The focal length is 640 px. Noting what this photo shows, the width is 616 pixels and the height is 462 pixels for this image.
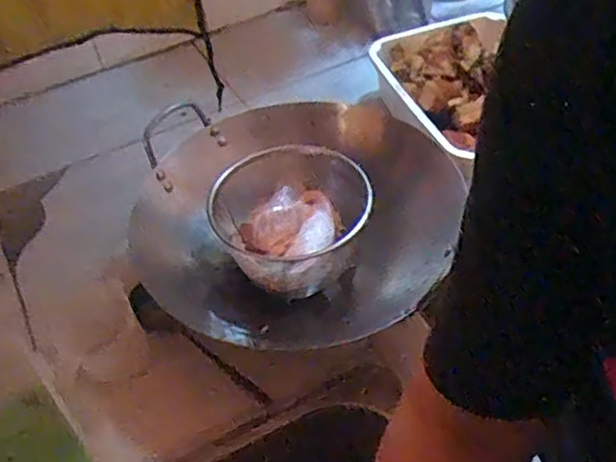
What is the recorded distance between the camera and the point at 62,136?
1.12 meters

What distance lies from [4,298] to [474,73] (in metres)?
0.67

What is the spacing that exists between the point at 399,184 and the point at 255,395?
29.3 centimetres

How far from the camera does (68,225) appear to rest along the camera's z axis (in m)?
0.87

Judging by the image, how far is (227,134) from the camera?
2.704 ft

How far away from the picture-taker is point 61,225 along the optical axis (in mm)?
873

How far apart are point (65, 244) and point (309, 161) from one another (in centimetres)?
35.2

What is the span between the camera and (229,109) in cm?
102.6

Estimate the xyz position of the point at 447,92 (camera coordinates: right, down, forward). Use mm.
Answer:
(190, -188, 872)

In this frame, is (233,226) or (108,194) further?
(108,194)

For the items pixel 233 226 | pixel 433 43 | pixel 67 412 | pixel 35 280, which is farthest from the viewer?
pixel 433 43

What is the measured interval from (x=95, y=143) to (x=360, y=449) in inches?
28.96

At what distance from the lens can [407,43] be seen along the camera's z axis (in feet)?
3.21

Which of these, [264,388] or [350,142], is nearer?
[264,388]

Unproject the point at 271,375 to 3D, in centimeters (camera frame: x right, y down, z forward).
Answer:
(-3.9, 15.6, 69.1)

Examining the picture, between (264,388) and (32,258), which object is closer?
(264,388)

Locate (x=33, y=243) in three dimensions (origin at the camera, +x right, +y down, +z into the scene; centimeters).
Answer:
(-36.5, 1.6, 85.2)

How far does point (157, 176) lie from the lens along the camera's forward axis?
766 mm

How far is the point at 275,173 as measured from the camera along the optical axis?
764 millimetres

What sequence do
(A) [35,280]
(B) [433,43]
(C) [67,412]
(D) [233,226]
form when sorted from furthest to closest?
(B) [433,43] > (A) [35,280] > (D) [233,226] > (C) [67,412]

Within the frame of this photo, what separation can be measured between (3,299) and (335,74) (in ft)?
2.01

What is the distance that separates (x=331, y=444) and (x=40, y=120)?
2.448 feet

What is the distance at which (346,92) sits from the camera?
105.0cm
